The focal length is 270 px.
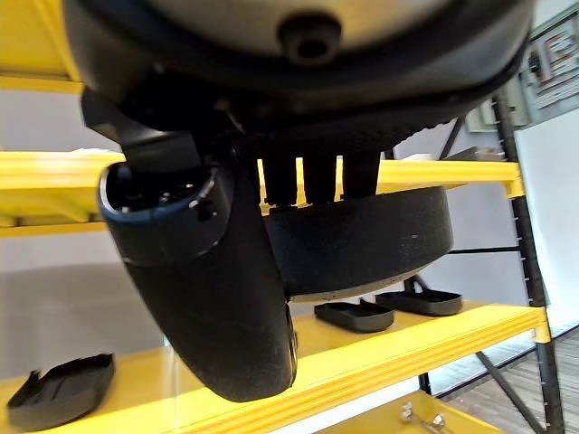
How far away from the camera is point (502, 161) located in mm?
725

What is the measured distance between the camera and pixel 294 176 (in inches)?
5.44

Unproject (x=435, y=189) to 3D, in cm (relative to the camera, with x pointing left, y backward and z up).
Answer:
(-5.7, -10.6, 1.5)

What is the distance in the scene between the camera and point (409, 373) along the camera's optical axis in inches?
18.65

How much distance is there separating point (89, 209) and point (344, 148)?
1.878ft

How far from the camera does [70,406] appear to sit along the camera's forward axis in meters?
0.390

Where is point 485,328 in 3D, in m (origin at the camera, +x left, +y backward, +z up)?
(-0.398, -0.549, -0.205)

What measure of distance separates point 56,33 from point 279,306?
76.8cm

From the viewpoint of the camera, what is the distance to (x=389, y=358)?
1.539 ft

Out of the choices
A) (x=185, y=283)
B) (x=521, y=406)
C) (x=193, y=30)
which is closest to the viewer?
(x=193, y=30)

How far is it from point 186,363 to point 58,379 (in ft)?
2.171

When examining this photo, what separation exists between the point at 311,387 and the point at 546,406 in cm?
68.1

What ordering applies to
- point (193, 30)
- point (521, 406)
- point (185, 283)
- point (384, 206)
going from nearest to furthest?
point (193, 30)
point (185, 283)
point (384, 206)
point (521, 406)

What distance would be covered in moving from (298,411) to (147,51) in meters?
0.468

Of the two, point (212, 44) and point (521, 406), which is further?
point (521, 406)

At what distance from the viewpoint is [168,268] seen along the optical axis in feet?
0.202

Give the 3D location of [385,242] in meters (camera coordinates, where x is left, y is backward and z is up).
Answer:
(-0.033, -0.091, -0.005)

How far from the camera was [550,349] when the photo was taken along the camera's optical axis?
631 millimetres

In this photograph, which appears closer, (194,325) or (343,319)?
(194,325)

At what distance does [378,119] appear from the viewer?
0.188 feet

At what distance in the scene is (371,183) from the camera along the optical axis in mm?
131

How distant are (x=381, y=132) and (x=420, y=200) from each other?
0.045 meters

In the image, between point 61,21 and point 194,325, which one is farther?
point 61,21
